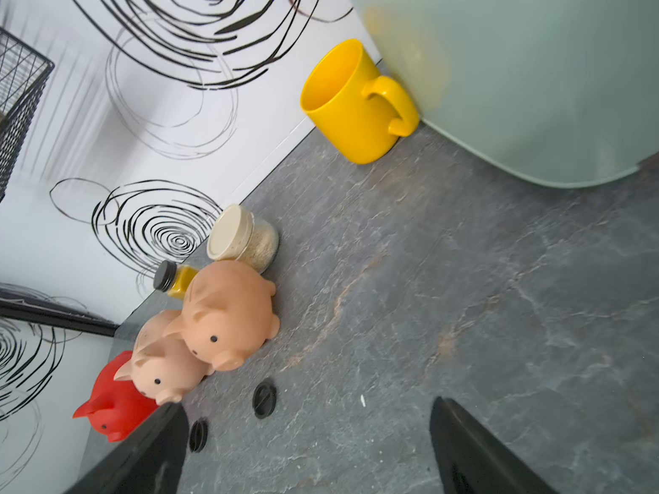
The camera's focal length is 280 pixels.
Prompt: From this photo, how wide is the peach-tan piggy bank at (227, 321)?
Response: 10.4 cm

